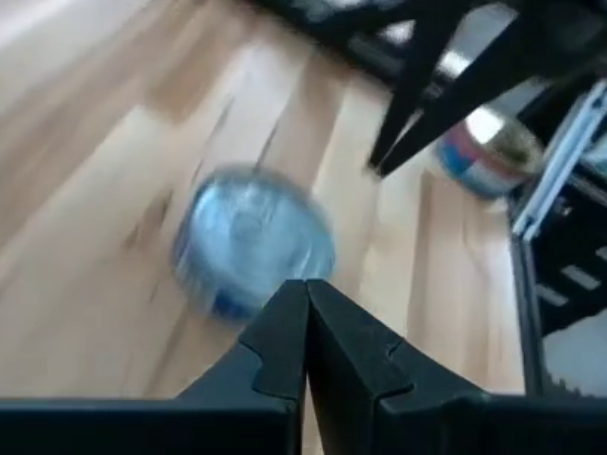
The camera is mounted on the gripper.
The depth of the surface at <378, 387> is 6.1 centimeters.
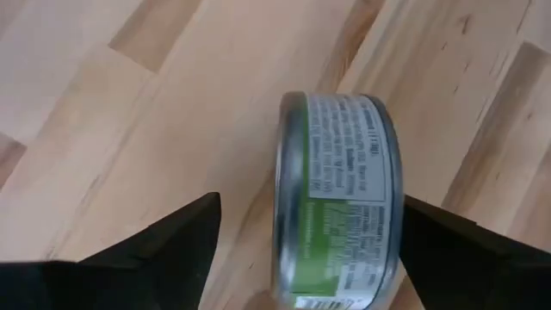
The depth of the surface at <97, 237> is 15.2 centimeters.
